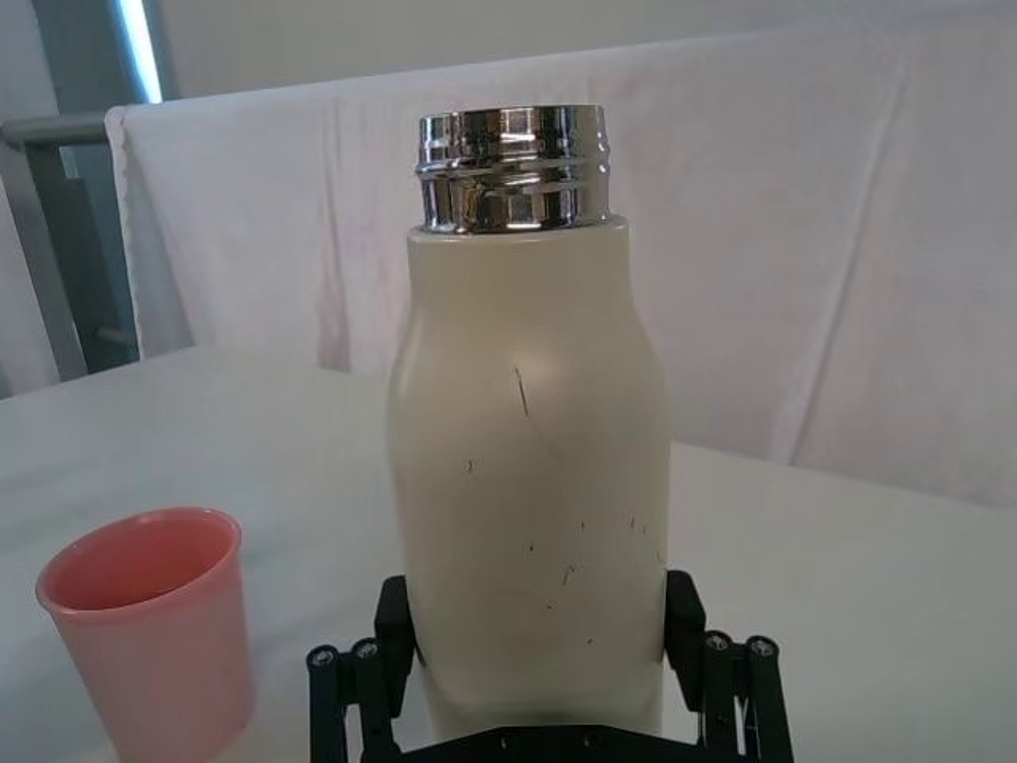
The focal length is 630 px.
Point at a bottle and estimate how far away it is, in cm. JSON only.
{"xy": [528, 436], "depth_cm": 11.9}
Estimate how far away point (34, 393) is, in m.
0.655
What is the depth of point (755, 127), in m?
0.458
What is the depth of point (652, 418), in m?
0.129
